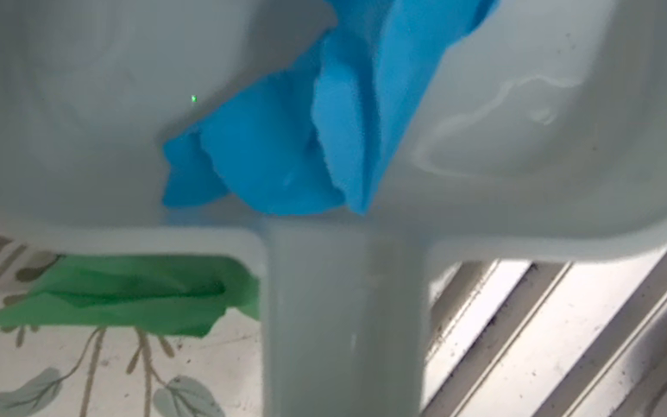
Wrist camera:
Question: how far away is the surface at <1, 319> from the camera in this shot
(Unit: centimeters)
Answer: 13 centimeters

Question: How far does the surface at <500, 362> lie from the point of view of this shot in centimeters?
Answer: 16 centimeters

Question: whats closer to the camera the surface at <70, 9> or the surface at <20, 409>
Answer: the surface at <70, 9>

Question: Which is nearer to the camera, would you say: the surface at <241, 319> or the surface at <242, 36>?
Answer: the surface at <242, 36>

